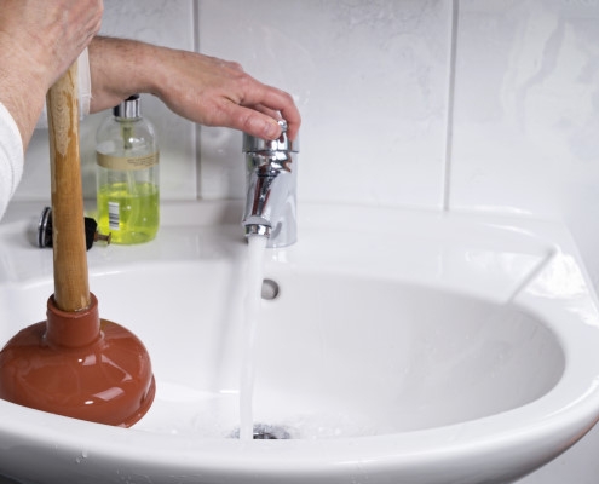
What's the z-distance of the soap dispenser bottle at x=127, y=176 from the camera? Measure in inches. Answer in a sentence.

The camera is separated from the soap dispenser bottle at x=127, y=176 by 61.9 inches.

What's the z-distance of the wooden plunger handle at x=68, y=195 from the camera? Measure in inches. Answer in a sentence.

The camera is separated from the wooden plunger handle at x=68, y=195 by 48.2 inches.

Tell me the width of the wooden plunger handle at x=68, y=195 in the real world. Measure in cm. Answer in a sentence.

The span of the wooden plunger handle at x=68, y=195 from edge to edge is 2.4 centimetres.

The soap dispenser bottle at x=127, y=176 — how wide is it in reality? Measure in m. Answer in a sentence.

The width of the soap dispenser bottle at x=127, y=176 is 0.063 metres.

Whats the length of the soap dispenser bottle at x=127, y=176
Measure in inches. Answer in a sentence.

The length of the soap dispenser bottle at x=127, y=176 is about 5.9 inches.

